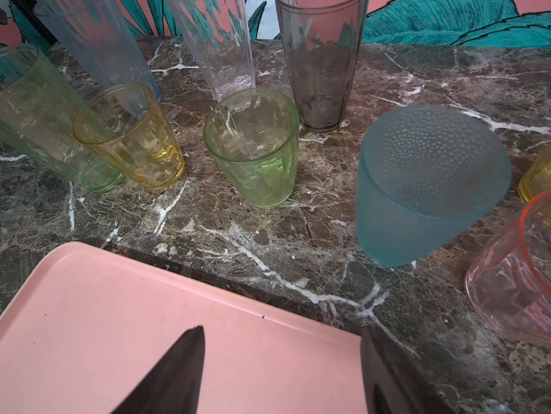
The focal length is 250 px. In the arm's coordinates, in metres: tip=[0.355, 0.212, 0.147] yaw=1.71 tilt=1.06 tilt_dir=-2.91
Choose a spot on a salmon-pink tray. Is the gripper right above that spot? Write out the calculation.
Salmon-pink tray: at (97, 314)
Going straight down, the gripper lands at: (303, 361)
Offset right in the picture ≈ -0.198 m
Offset up in the picture ≈ 0.040 m
Picture right, in the arm's axes = (cos(yaw), sin(yaw)) = (cos(1.71), sin(1.71)) = (-0.139, 0.990)
Picture up, in the arm's axes = (-sin(yaw), cos(yaw)) = (-0.990, -0.139)
Move = offset right × picture right + offset up × picture up = -0.198 × (-0.139, 0.990) + 0.040 × (-0.990, -0.139) = (-0.012, -0.202) m
New position = tip + move = (0.355, 0.212) + (-0.012, -0.202) = (0.343, 0.010) m
Length of the move = √((-0.012)² + (-0.202)²) = 0.202 m
Lined up (within 0.02 m)? 0.202 ≥ 0.02, so no
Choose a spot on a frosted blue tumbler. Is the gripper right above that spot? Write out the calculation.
Frosted blue tumbler: at (430, 142)
Going straight down, the gripper lands at: (303, 361)
Offset right in the picture ≈ 0.107 m
Offset up in the picture ≈ 0.122 m
Picture right, in the arm's axes = (cos(yaw), sin(yaw)) = (cos(1.71), sin(1.71)) = (-0.139, 0.990)
Picture up, in the arm's axes = (-sin(yaw), cos(yaw)) = (-0.990, -0.139)
Move = offset right × picture right + offset up × picture up = 0.107 × (-0.139, 0.990) + 0.122 × (-0.990, -0.139) = (-0.136, 0.089) m
New position = tip + move = (0.355, 0.212) + (-0.136, 0.089) = (0.219, 0.301) m
Length of the move = √((-0.136)² + 0.089²) = 0.163 m
Lined up (within 0.02 m)? 0.163 ≥ 0.02, so no
